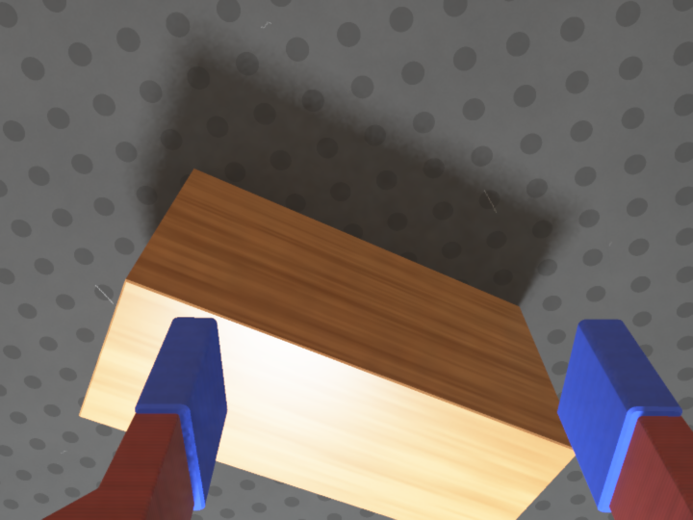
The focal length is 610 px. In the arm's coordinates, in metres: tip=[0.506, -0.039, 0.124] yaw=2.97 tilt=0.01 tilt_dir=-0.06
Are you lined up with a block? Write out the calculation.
Block: pixel (341, 362)
Where the gripper would land: (375, 154)
Offset right in the picture ≈ -0.011 m
Offset up in the picture ≈ -0.032 m
Picture right, in the arm's axes = (cos(yaw), sin(yaw)) = (cos(2.97), sin(2.97)) = (-0.985, 0.171)
Picture up, in the arm's axes = (-sin(yaw), cos(yaw)) = (-0.171, -0.985)
Move = offset right × picture right + offset up × picture up = -0.011 × (-0.985, 0.171) + (-0.032) × (-0.171, -0.985) = (0.016, 0.030) m
New position = tip + move = (0.506, -0.039) + (0.016, 0.030) = (0.522, -0.009) m
Length of the move = √(0.016² + 0.030²) = 0.034 m
Lined up (within 0.02 m)? 0.034 ≥ 0.02, so no
